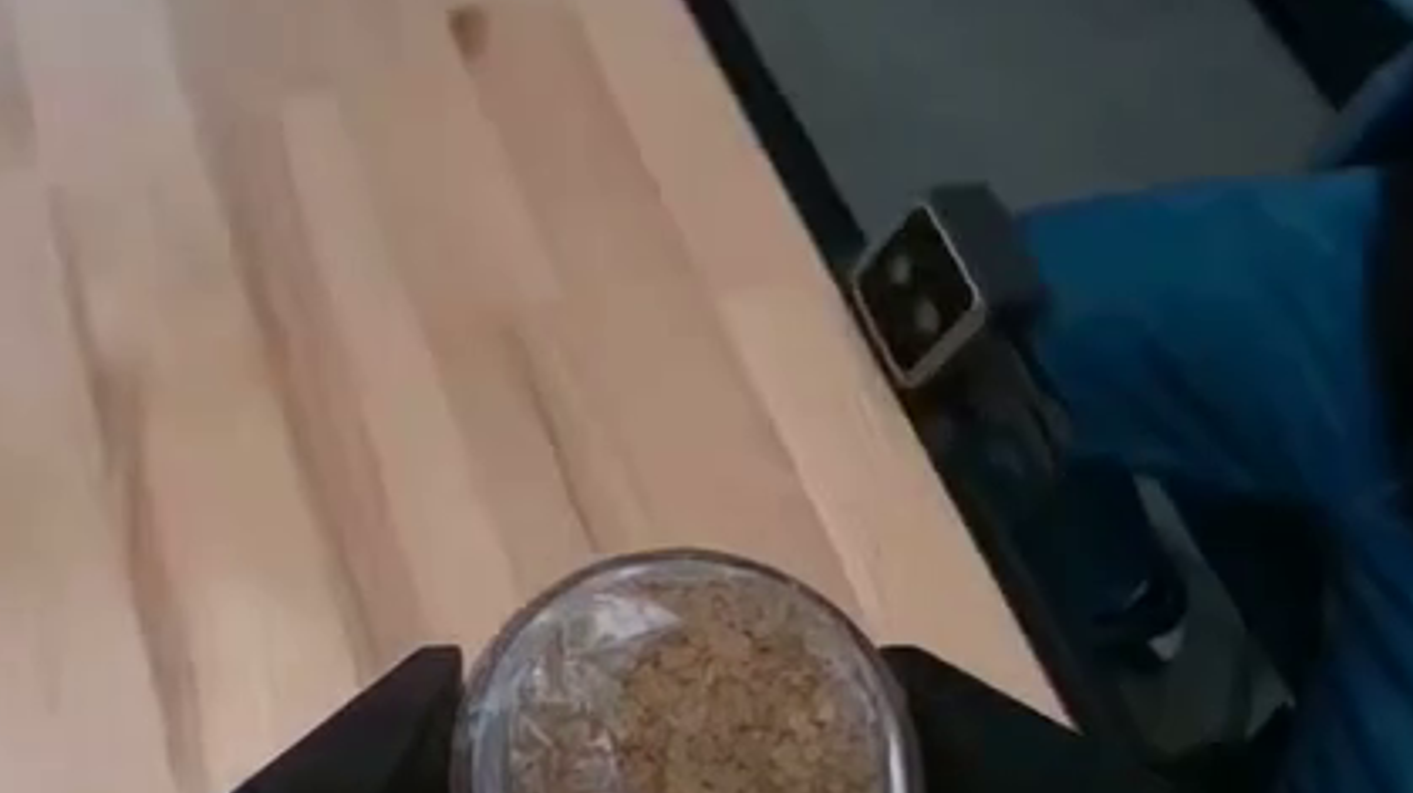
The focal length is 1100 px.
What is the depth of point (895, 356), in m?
0.335
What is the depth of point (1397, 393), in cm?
56.8
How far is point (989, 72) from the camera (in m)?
1.685
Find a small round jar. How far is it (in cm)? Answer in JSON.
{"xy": [682, 767], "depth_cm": 8.6}
